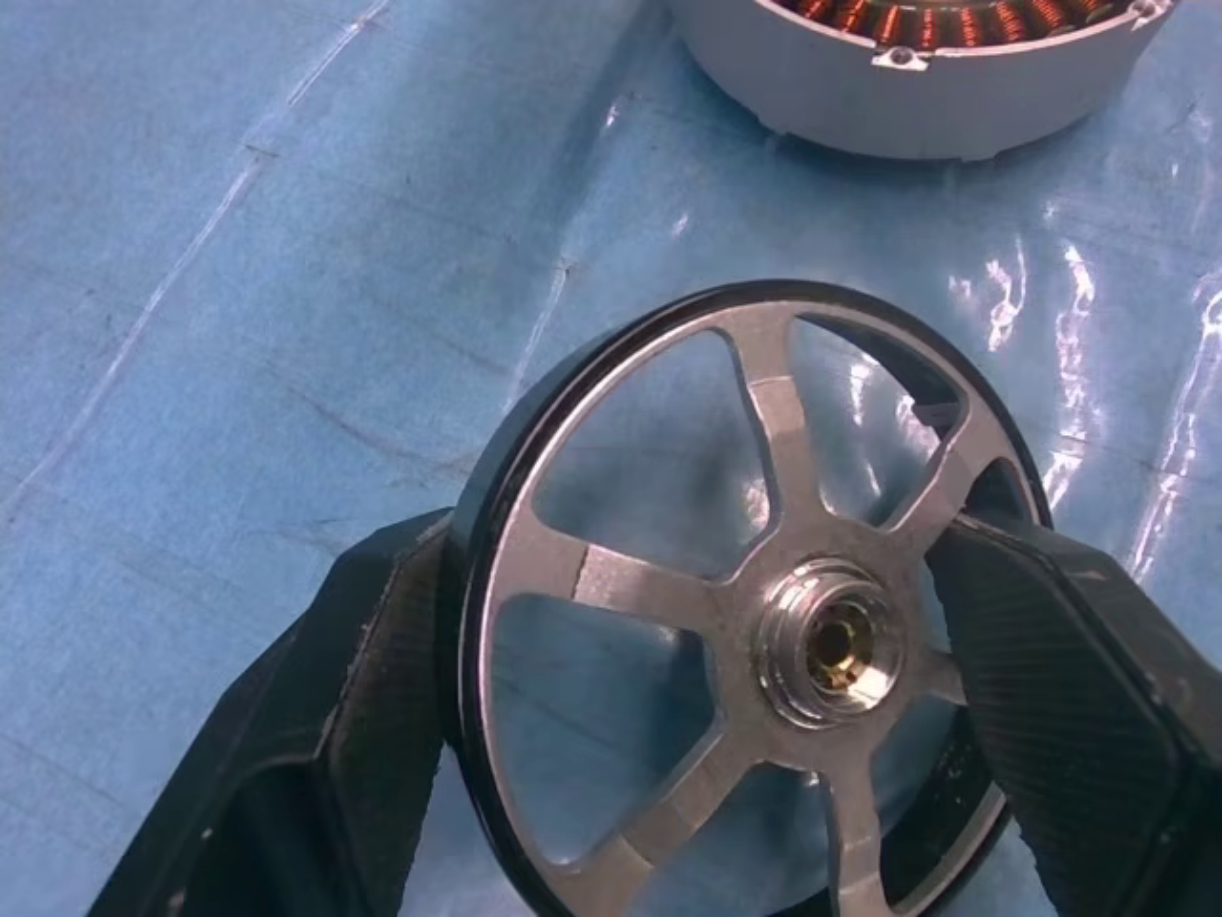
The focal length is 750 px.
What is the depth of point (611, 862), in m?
0.083
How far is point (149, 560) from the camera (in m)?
0.119
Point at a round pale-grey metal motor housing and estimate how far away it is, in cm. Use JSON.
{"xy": [821, 85], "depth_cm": 11.6}
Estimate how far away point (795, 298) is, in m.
0.094
